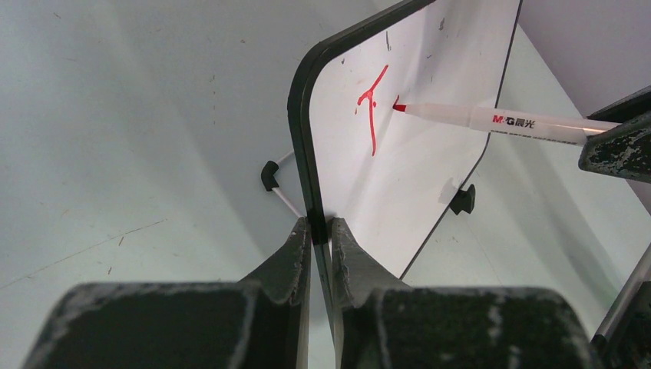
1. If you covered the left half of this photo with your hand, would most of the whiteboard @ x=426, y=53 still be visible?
yes
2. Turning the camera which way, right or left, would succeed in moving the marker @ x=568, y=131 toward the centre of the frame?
right
